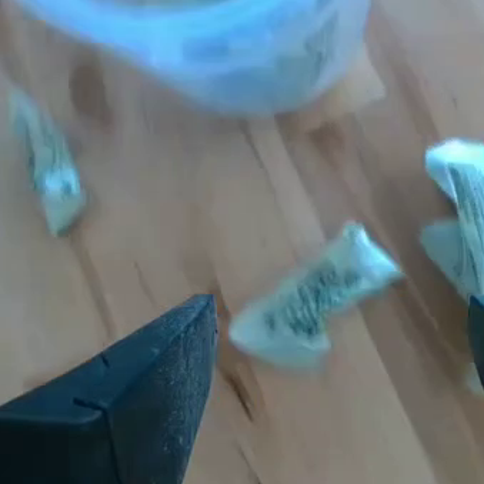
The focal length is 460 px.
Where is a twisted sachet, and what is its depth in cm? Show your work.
Position in the image: (311, 296)
Opposite edges: (259, 357), (374, 242)
Size in the image = √((374 - 259)² + (357 - 242)²) = 163 px
Real size ≈ 5.8 cm
Distance from the camera = focal length × real size / size in the image = 460 × 5.8 / 163 = 16.4 cm
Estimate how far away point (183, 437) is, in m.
0.086
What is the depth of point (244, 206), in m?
0.177
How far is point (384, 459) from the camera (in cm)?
15.7
